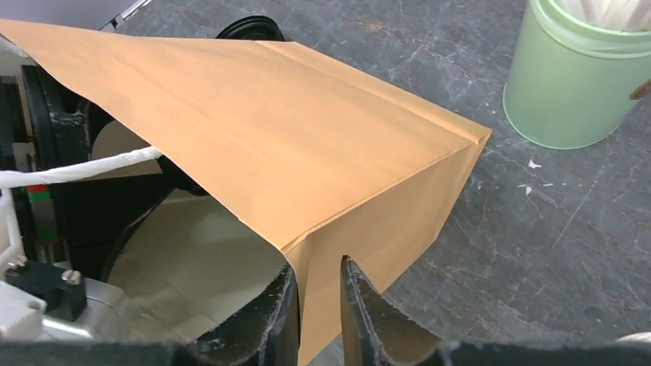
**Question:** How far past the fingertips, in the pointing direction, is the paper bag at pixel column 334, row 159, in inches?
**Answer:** about 2.1 inches

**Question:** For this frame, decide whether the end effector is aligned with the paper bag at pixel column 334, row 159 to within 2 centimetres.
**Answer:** yep

